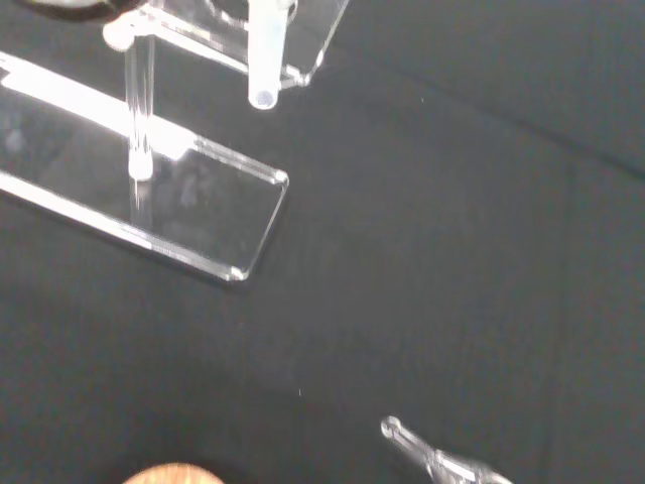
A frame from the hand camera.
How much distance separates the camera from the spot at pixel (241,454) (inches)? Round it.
Its depth is about 15 in.

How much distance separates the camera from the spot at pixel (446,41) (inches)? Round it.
Its depth is about 24 in.

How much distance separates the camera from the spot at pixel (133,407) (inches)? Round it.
Its depth is about 15 in.

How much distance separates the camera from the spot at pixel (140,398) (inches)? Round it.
Its depth is about 15 in.

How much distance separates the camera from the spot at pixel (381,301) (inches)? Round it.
Its depth is about 18 in.

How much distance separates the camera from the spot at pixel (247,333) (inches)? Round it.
Its depth is about 16 in.

